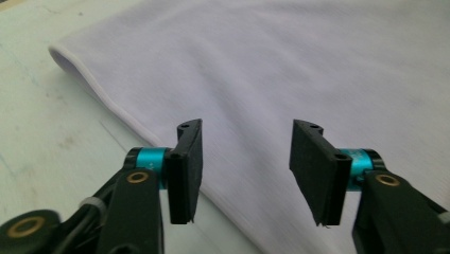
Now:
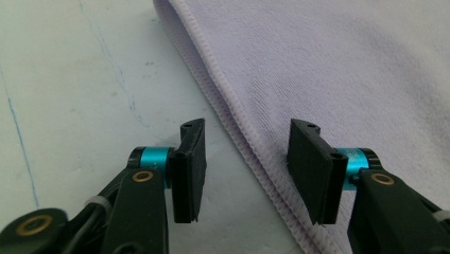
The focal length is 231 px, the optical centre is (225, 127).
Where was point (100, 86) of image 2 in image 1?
[15, 77]
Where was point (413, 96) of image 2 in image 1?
[187, 41]
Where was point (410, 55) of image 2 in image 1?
[187, 24]
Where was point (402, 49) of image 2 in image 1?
[183, 22]
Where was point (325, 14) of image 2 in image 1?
[144, 16]
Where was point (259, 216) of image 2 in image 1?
[97, 105]
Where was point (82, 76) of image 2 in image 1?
[4, 75]
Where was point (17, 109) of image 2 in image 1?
out of view
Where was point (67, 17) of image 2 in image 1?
out of view
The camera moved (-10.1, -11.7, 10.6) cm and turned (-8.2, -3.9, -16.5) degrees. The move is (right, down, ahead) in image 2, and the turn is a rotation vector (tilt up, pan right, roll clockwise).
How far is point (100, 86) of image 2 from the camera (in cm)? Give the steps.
Match in image 1: (15, 77)
Lens distortion: small
Without the rotation = (15, 77) rotated by (8.2, 3.9, 16.5) degrees = (58, -11)
Shift in y = -11 − 86 = -97 px
Pixels from centre = -11 − 127 = -138 px
Depth = (focal length × move down − pixels from centre × move ahead) ÷ shift = (231 × (-11.7) − (-138) × 10.6) ÷ (-97) = (-2702.7 − (-1462.8)) ÷ (-97) = -1239.9 ÷ (-97) = 12.8 cm
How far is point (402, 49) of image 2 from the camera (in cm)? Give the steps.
Match in image 1: (183, 22)
Lens distortion: small
Without the rotation = (183, 22) rotated by (8.2, 3.9, 16.5) degrees = (235, -26)
Shift in x = 235 − 402 = -167 px
Pixels from centre = 235 − 225 = 10 px
Depth = (focal length × move right − pixels from centre × move ahead) ÷ shift = (231 × (-10.1) − 10 × 10.6) ÷ (-167) = (-2333.1 − 106) ÷ (-167) = -2439.1 ÷ (-167) = 14.6 cm
